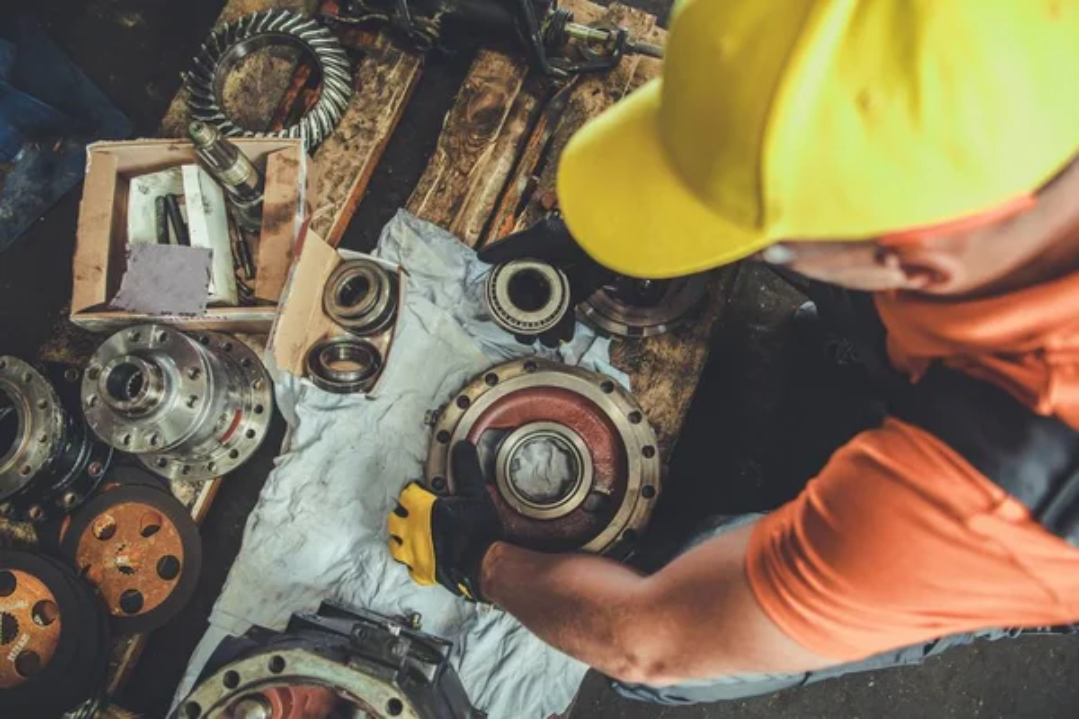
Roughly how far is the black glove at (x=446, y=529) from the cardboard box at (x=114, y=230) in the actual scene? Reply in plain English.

About 60cm, straight-line.

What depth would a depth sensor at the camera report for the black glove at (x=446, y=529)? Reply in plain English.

About 131cm.

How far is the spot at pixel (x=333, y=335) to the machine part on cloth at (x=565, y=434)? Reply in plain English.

Best guess: 33cm.

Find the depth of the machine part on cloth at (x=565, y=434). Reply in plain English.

Roughly 140cm.

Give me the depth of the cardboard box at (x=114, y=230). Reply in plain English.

The cardboard box at (x=114, y=230) sits about 144cm away.

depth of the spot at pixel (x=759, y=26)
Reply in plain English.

90cm, roughly.

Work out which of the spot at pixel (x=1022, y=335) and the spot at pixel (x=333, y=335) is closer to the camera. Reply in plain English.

The spot at pixel (x=1022, y=335) is in front.

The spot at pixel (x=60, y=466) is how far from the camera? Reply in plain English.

Looks like 145cm.

